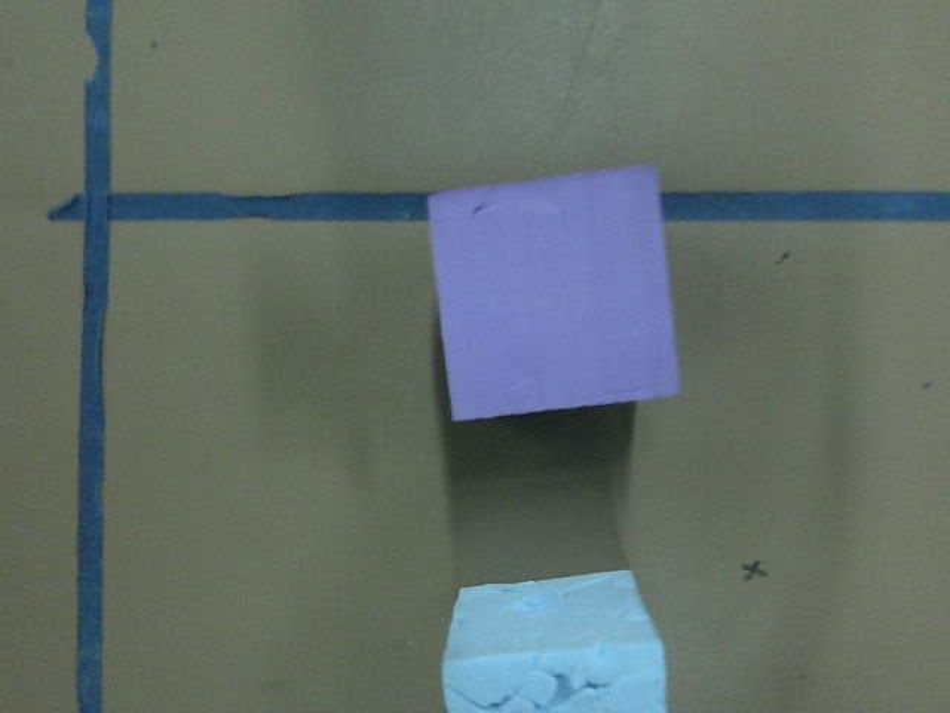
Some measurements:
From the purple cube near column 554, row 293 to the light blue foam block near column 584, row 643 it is 0.094 meters.
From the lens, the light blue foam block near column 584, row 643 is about 0.184 meters away.
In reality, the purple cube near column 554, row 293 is 0.060 meters wide.
